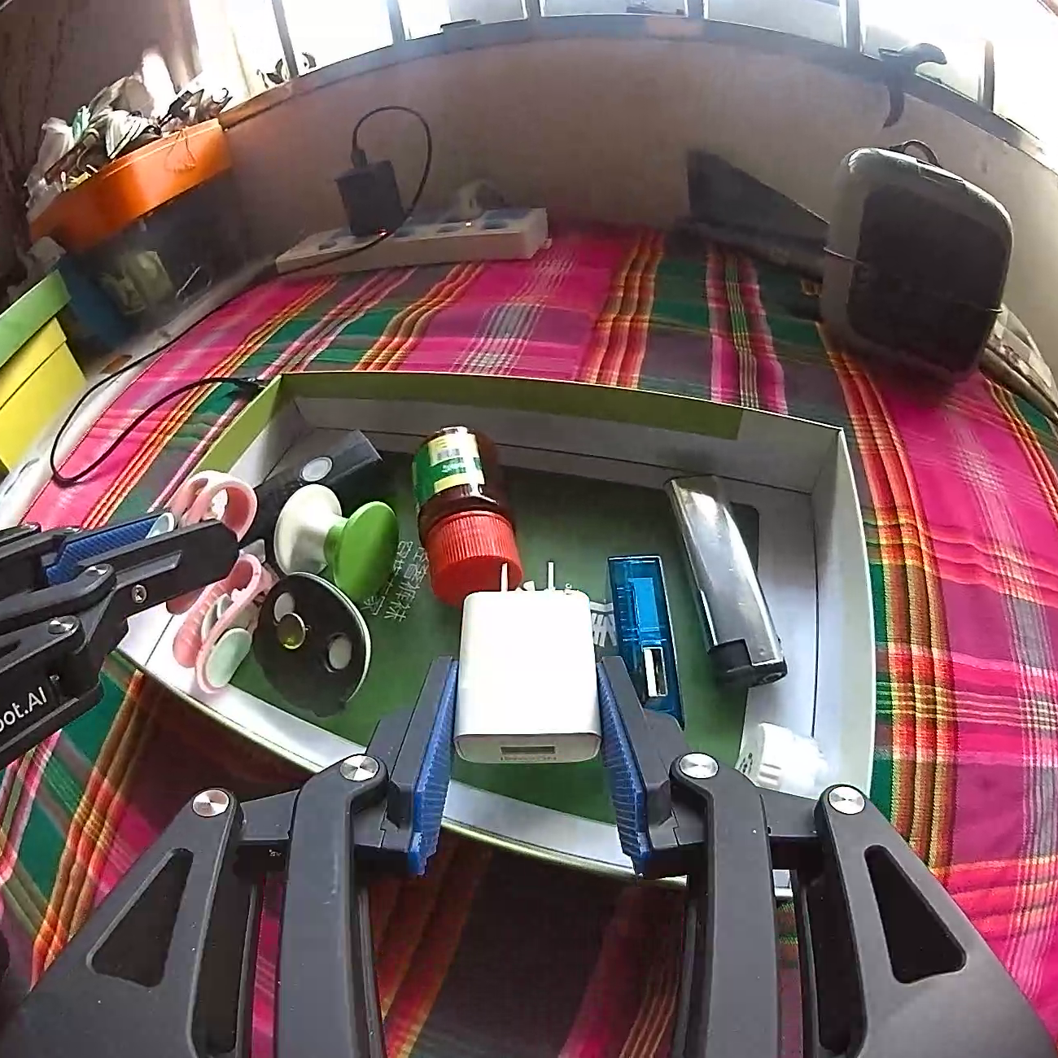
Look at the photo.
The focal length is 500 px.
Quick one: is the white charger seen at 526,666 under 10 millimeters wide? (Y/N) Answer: N
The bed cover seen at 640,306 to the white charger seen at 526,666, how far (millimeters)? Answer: 253 millimeters
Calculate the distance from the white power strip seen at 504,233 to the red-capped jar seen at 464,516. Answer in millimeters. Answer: 297 millimeters
